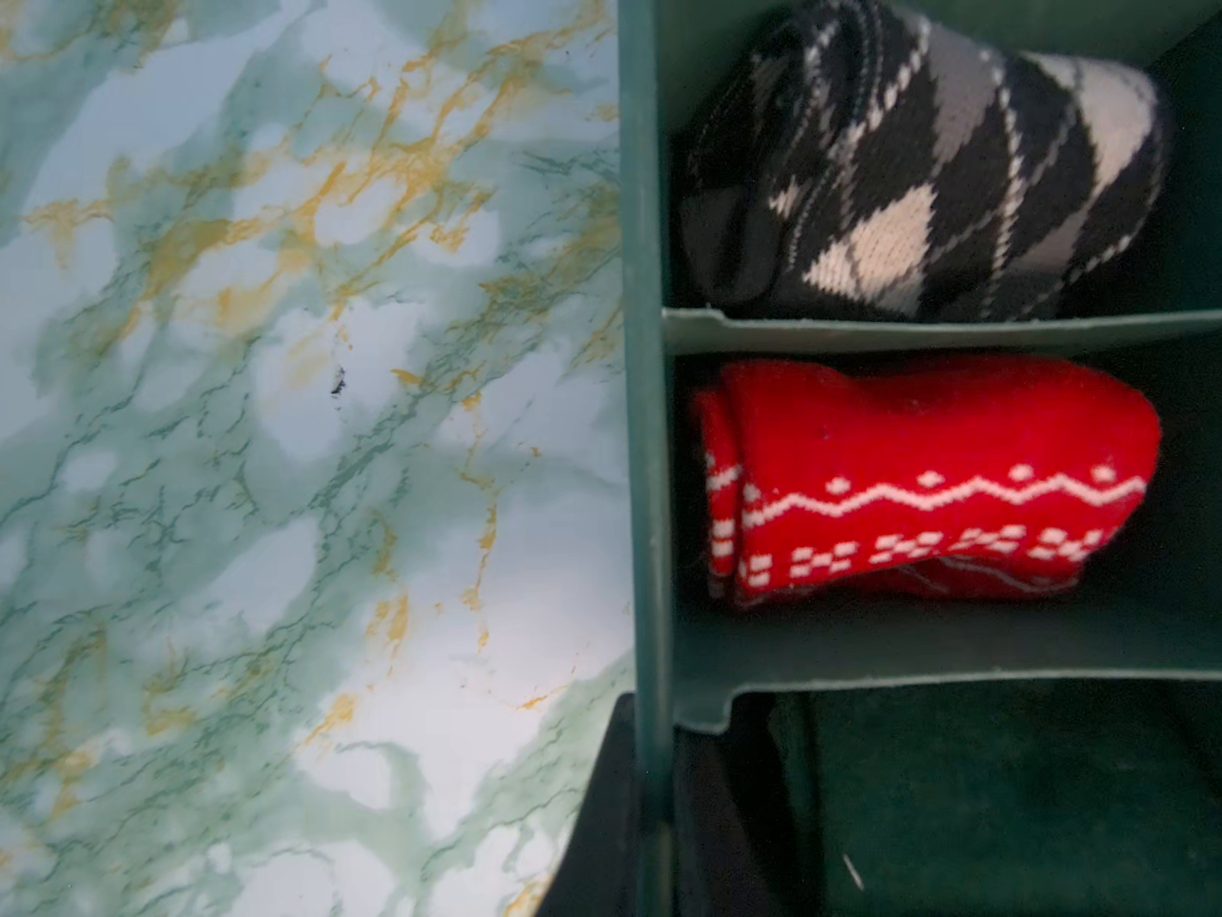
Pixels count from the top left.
[request] How wide does the red patterned sock roll at (x=945, y=479) measure?
[reply] 5 centimeters
[request] Tell me the distance between the camera and the red patterned sock roll at (x=945, y=479).
[reply] 10 centimeters
[request] Can u tell how long the red patterned sock roll at (x=945, y=479) is
[reply] 9 centimeters
